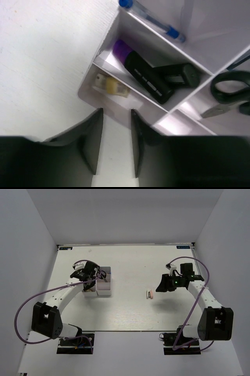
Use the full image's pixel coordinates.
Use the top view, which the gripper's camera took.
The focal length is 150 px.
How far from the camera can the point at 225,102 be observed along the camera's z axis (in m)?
0.15

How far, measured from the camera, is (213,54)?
0.455ft

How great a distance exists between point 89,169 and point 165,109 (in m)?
0.11

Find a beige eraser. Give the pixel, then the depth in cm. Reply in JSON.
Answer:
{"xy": [112, 86], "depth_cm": 21.8}

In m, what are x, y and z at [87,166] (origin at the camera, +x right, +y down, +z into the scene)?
(-0.018, 0.039, 0.082)

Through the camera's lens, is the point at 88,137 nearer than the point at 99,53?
Yes

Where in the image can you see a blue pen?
[152, 19]

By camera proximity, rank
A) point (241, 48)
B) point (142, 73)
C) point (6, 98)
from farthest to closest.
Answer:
point (6, 98) → point (142, 73) → point (241, 48)

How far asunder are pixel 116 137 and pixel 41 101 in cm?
14.0

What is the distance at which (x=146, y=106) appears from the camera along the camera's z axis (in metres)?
0.23

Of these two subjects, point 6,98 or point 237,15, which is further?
point 6,98

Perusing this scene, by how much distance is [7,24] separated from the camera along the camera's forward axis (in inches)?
8.81

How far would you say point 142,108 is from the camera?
9.46 inches

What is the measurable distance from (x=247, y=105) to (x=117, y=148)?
0.661 ft

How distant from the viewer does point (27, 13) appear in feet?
0.72

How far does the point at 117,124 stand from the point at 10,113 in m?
0.18

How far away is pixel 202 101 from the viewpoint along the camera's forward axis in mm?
253

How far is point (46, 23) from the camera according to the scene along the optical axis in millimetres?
224

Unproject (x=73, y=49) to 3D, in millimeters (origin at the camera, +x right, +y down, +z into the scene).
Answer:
(-75, -70, 233)

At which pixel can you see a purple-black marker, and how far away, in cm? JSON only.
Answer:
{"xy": [142, 76], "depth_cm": 18.4}
